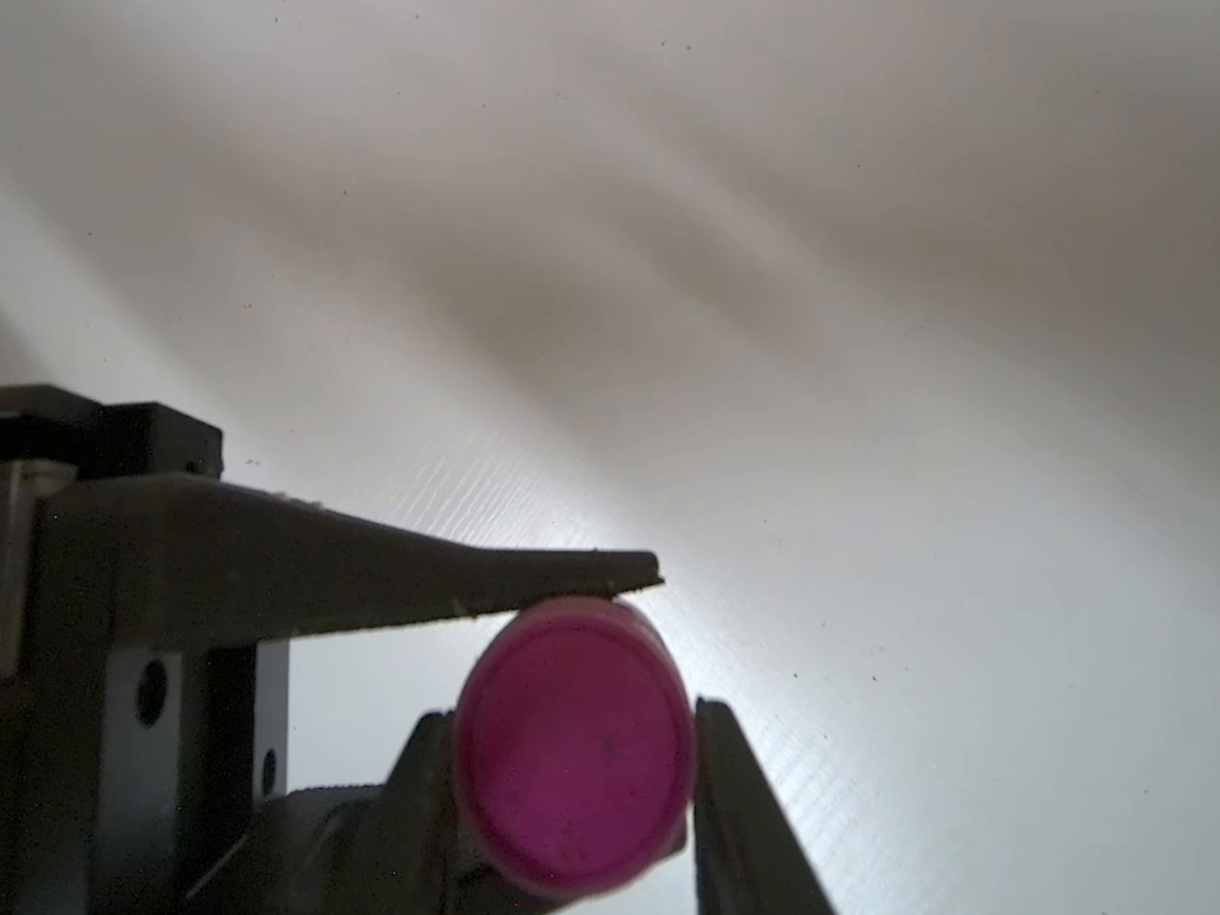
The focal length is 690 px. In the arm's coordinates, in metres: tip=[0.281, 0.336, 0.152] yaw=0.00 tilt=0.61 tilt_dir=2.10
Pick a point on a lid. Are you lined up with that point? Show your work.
Lid: pixel (574, 746)
Spot straight below the gripper: (562, 761)
Gap right in the image ≈ 0.005 m
Gap up in the image ≈ 0.006 m
Image right, in the arm's axes = (cos(yaw), sin(yaw)) = (cos(0.00), sin(0.00)) = (1.000, 0.000)
Image up, in the arm's axes = (-sin(yaw), cos(yaw)) = (0.000, 1.000)
Move = gap right * image right + gap up * image up = 0.005 * (1.000, 0.000) + 0.006 * (0.000, 1.000) = (0.005, 0.006) m
New position = tip + move = (0.281, 0.336) + (0.005, 0.006) = (0.286, 0.342) m
Distance to move = sqrt(0.005^2 + 0.006^2) = 0.008 m
Lined up (within 0.02 m)? 0.008 < 0.02, so yes
